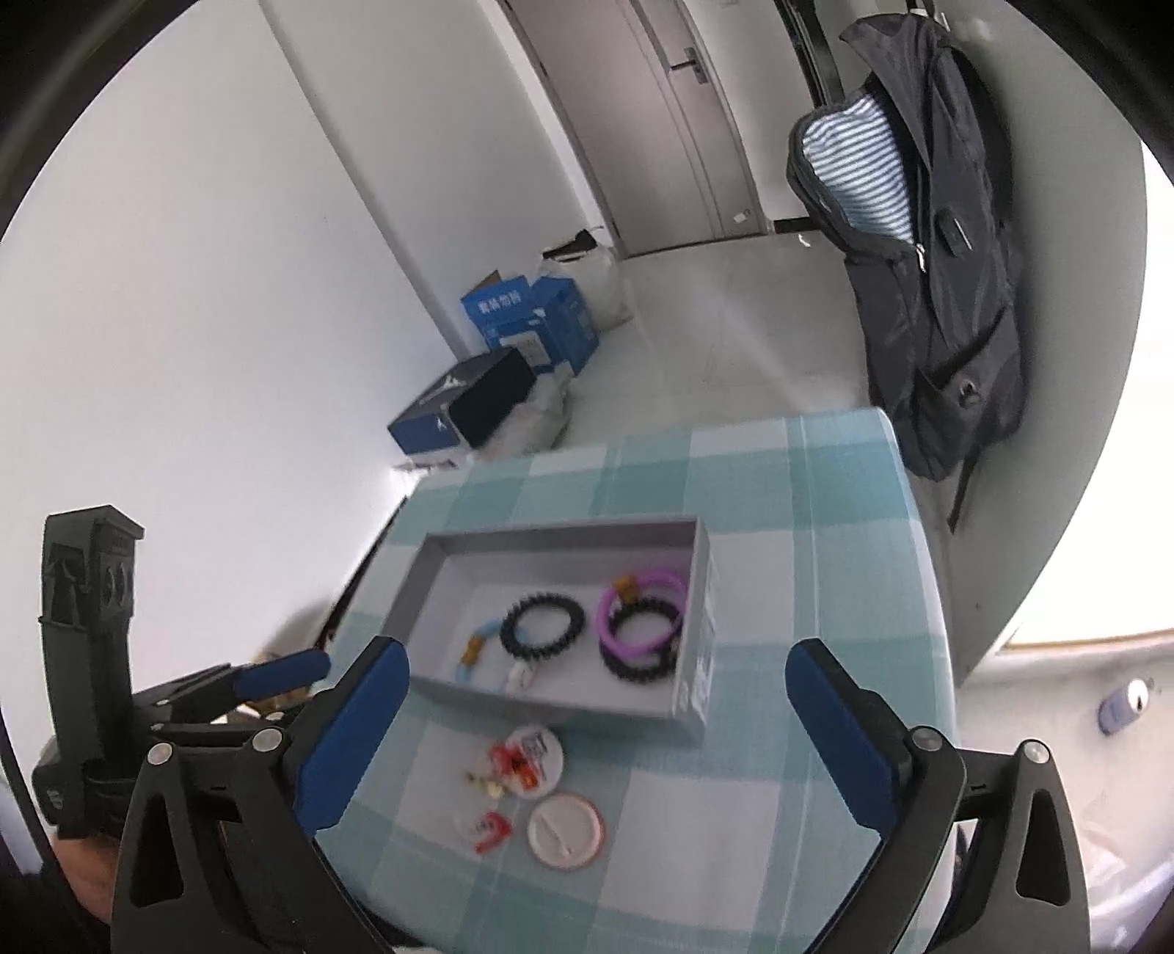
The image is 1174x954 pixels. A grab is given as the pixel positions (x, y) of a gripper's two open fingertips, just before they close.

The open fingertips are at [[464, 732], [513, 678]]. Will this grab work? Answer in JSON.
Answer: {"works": true}

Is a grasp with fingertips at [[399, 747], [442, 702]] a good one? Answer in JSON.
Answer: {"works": false, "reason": "finger_hits_object"}

